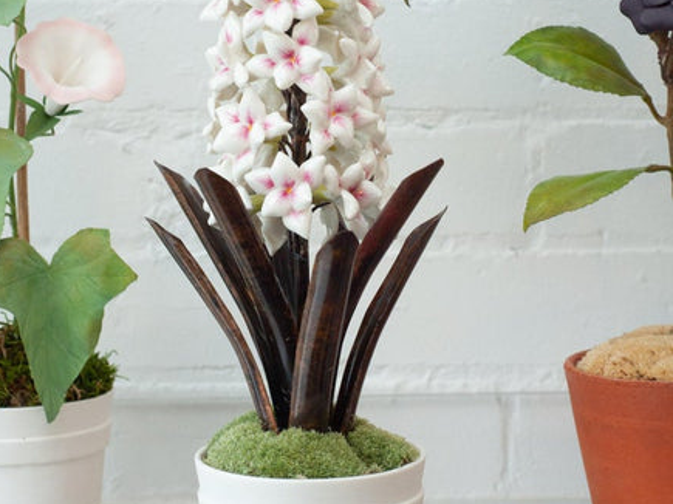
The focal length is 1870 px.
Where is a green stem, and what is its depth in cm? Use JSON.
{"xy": [19, 30], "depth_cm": 112.0}
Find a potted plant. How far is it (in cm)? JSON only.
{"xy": [300, 294], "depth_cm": 100.9}
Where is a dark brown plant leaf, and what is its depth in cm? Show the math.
Pixel: (254, 271)
Opposite edges: (208, 169), (285, 422)
Span in pixels = √((285 - 208)² + (422 - 169)²) = 264 px
True span ≈ 13.8 cm
Distance = focal length × true span / span in pixels = 1870 × 13.8 / 264 = 97.8 cm
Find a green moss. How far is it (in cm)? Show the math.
Pixel: (305, 450)
Opposite edges: (206, 449), (418, 453)
Span in pixels = √((418 - 206)² + (453 - 449)²) = 212 px
True span ≈ 11.0 cm
Distance = focal length × true span / span in pixels = 1870 × 11.0 / 212 = 97.0 cm
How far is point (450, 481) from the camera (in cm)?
125.1
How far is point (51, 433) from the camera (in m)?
1.069
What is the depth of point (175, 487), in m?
1.248
